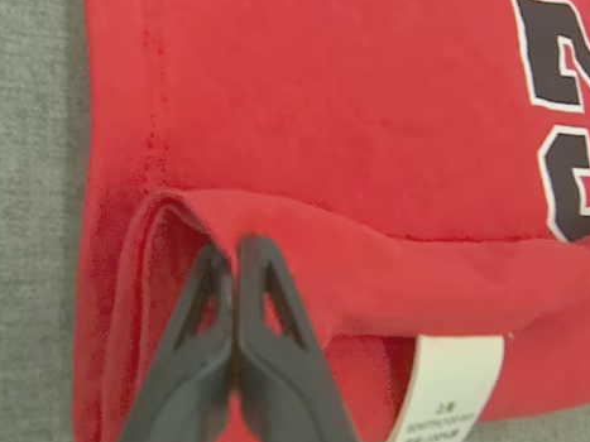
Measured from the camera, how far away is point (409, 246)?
0.139m

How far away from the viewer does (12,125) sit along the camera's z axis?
0.345 ft

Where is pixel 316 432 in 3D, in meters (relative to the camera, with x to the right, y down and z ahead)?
(0.002, 0.023, 0.069)

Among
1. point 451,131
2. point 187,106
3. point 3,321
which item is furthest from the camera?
point 451,131

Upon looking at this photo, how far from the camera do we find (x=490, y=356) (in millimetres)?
145

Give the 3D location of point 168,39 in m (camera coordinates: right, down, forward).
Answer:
(-0.026, -0.038, 0.124)

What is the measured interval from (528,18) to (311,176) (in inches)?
4.22

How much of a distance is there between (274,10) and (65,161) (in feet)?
0.205

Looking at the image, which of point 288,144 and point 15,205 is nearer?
point 15,205

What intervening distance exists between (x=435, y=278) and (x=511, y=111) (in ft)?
0.246

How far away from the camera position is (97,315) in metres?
0.108

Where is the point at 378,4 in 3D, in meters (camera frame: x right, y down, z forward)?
(0.021, -0.057, 0.162)

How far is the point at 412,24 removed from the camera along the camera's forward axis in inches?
6.61

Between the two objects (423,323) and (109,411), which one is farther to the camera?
(423,323)

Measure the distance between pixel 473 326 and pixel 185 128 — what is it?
7.6 centimetres

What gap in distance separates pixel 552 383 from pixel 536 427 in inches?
0.63

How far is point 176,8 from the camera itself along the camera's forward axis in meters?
0.126

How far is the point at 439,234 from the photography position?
0.162 meters

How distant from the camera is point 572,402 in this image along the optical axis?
7.22 inches

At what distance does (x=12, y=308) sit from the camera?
0.335ft

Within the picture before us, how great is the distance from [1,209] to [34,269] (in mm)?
12

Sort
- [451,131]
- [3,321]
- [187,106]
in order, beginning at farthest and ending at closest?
1. [451,131]
2. [187,106]
3. [3,321]
